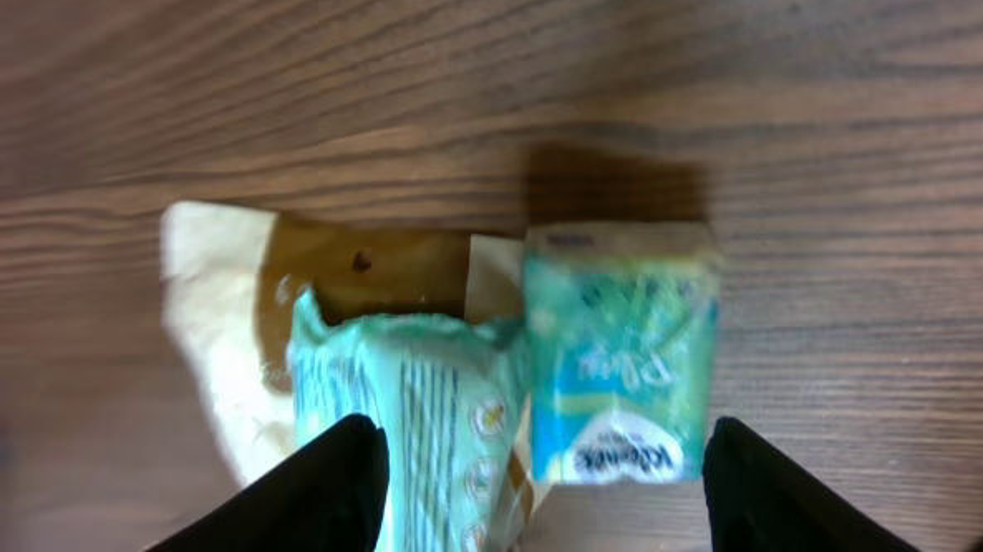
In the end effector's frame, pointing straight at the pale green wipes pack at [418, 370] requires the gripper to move down.
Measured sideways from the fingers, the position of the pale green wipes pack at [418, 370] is 3.2 cm left.
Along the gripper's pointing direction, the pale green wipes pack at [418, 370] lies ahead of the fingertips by 5.4 cm.
